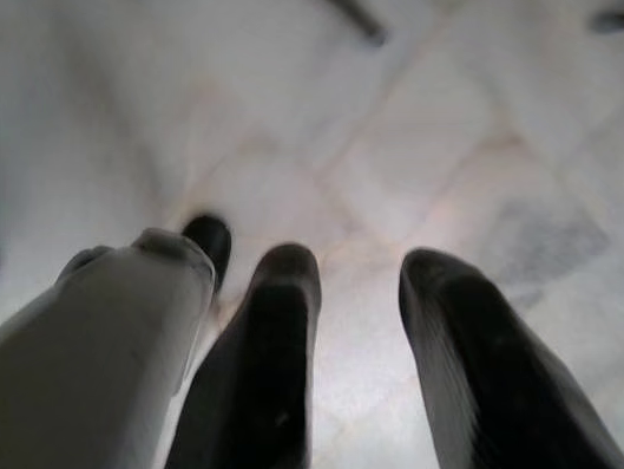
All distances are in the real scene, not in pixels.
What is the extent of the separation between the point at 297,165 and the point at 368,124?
115 mm

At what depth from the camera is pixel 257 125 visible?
0.643 m

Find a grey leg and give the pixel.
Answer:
(65, 366)

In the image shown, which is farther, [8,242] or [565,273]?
[565,273]

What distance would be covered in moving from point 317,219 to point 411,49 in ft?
0.895

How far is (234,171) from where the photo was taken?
64.3 centimetres

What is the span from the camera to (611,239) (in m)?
0.746

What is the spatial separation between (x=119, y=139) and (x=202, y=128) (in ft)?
0.350

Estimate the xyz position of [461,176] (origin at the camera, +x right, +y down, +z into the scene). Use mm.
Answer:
(218, -84, 692)

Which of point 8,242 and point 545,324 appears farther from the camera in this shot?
point 545,324

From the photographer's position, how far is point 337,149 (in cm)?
66.2

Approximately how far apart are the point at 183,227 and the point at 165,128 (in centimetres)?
13.2

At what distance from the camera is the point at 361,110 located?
66.2 cm

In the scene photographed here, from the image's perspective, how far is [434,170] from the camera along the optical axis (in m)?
0.685

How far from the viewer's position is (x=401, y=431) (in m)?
0.705

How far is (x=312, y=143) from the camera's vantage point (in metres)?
0.656

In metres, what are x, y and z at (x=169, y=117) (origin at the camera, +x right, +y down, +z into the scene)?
(-0.187, -0.153, 0.625)
